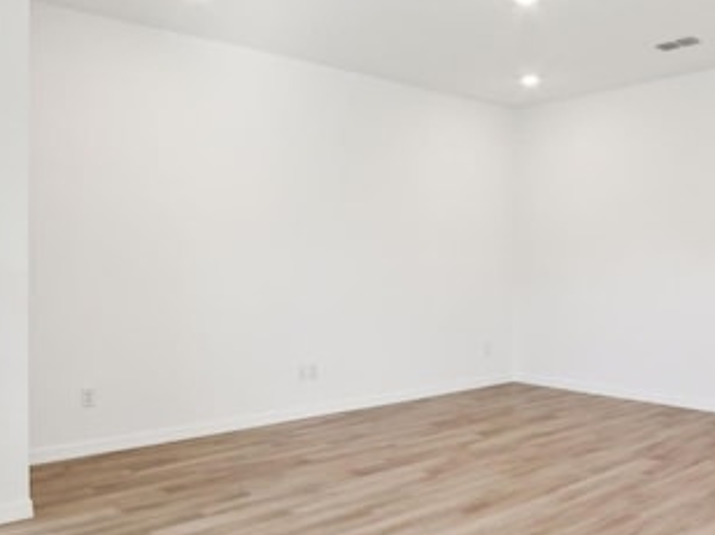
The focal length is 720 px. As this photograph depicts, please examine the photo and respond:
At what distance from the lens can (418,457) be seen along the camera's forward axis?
4672 millimetres

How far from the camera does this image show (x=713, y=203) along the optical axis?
5693 mm

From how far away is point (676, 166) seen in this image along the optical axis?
596 cm

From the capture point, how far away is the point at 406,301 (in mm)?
6615

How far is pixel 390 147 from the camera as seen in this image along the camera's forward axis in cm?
650

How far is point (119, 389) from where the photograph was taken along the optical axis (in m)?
5.08

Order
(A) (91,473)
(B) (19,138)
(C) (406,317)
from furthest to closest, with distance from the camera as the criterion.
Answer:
(C) (406,317), (A) (91,473), (B) (19,138)

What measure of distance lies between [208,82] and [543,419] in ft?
12.0

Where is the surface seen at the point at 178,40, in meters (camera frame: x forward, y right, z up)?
(5.32, -1.24, 1.62)

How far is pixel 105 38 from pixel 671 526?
456 cm

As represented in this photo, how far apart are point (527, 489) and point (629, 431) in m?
1.60

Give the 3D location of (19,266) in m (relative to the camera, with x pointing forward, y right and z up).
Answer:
(3.78, -1.62, 0.01)

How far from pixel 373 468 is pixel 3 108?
9.17 ft

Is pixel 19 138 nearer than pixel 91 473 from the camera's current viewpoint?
Yes

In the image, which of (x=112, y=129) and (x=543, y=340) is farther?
(x=543, y=340)

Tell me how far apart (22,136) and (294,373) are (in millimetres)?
2825

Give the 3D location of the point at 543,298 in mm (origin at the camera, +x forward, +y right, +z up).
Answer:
(7179, 1940, -324)

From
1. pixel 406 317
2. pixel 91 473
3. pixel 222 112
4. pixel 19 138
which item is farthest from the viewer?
pixel 406 317

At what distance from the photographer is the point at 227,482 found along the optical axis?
14.0 ft

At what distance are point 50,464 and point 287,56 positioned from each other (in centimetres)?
338

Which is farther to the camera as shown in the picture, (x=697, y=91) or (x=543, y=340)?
(x=543, y=340)

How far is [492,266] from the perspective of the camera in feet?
24.0

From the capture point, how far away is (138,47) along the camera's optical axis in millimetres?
5171
